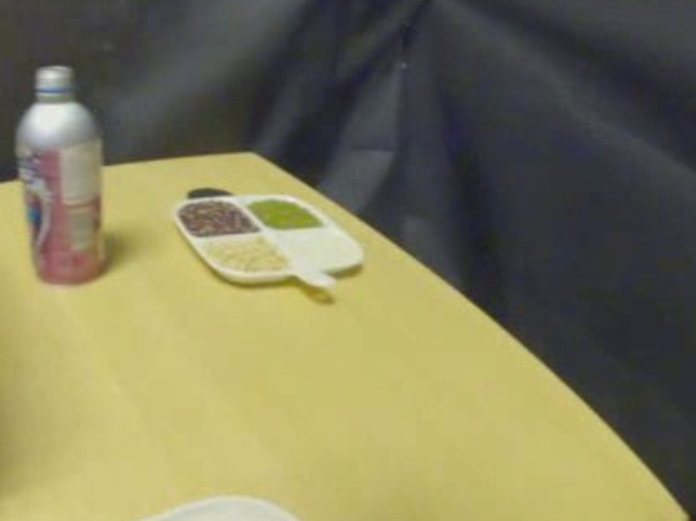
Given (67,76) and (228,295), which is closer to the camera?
(67,76)

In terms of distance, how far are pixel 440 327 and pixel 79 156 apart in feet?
1.080

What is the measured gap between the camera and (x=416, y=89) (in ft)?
2.745

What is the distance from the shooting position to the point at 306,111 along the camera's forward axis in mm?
799

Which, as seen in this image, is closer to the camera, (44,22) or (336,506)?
(336,506)

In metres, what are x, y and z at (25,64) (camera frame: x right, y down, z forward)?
(-0.328, -0.281, 0.516)

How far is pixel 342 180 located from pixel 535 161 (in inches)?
13.14

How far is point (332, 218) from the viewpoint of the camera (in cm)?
60.8

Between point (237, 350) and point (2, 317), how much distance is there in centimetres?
17.6

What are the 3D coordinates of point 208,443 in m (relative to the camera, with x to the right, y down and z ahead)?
(-0.077, 0.119, 0.289)

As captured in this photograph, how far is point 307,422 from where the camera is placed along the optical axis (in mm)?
328

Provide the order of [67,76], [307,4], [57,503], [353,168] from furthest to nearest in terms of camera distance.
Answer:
[353,168] → [307,4] → [67,76] → [57,503]

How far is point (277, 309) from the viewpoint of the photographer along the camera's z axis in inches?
16.80

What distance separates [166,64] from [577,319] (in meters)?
0.641

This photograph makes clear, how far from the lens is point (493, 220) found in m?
0.804

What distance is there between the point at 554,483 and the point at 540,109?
54.4 cm

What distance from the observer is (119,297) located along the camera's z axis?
1.288 ft

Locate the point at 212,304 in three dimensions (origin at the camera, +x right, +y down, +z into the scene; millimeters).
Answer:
(-104, 38, 411)

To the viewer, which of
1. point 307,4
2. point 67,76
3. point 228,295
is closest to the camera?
point 67,76

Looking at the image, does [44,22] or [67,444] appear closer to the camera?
[67,444]

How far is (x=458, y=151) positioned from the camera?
0.816 m

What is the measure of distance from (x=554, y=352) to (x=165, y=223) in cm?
56.2

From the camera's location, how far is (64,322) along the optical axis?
13.82 inches
